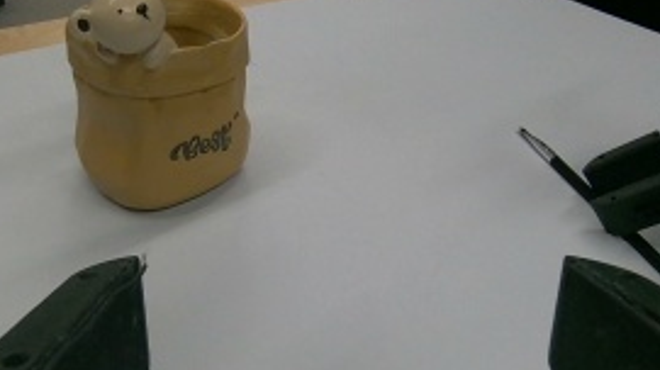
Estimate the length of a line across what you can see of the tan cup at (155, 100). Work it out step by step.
True size ≈ 7.4 cm
Edges: (80, 107), (245, 92)
Size in pixels = sqrt((245 - 80)^2 + (107 - 92)^2) = 166 px
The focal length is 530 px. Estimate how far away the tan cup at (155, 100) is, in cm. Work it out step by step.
Distance from the camera = focal length * true size / size in pixels = 530 * 7.4 / 166 = 23.6 cm
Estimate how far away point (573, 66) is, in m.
0.426
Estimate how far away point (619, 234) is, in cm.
27.1
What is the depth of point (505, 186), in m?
0.298
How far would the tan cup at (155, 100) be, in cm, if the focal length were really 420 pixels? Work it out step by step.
Distance from the camera = focal length * true size / size in pixels = 420 * 7.4 / 166 = 18.7 cm
